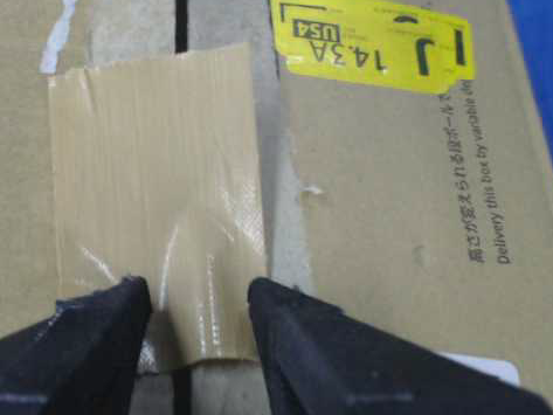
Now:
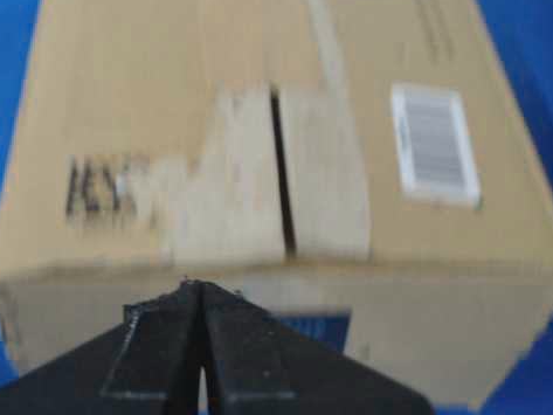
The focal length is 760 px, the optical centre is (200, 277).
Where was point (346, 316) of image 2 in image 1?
out of view
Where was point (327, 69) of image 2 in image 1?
hidden
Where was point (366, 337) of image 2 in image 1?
out of view
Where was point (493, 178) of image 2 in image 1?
out of view
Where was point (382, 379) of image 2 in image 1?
on the gripper
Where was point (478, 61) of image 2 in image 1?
[544, 275]
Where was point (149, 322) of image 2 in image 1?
on the gripper
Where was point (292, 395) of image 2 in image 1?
on the gripper
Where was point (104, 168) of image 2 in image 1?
out of view
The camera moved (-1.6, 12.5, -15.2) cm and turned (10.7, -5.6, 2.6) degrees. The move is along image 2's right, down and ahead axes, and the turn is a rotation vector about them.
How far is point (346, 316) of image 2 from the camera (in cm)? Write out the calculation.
In image 1: out of view, so can't triangulate
Depth by eye ≈ 28.2 cm
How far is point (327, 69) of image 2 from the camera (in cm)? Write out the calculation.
In image 1: hidden, so can't triangulate
Depth by eye ≈ 32.3 cm
